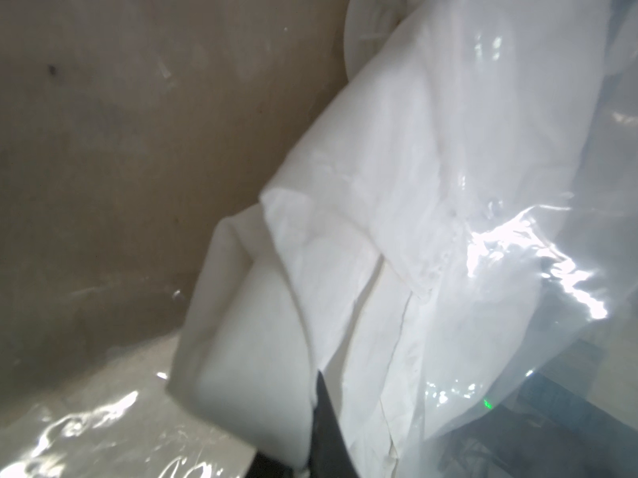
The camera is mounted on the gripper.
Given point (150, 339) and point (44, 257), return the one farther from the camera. point (150, 339)
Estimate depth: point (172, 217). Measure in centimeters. 8.3cm
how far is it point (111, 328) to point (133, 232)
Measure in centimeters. 3.0cm
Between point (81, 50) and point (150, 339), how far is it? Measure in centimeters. 8.0cm
